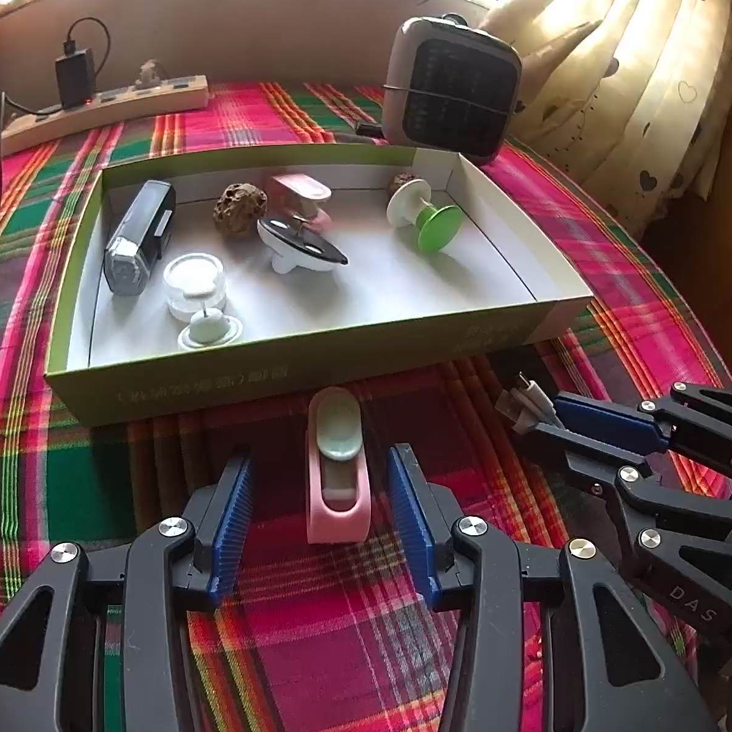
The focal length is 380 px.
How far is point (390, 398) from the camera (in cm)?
14.9
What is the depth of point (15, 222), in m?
0.192
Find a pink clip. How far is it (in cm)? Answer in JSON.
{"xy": [339, 518], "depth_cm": 10.0}
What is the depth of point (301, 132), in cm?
29.9
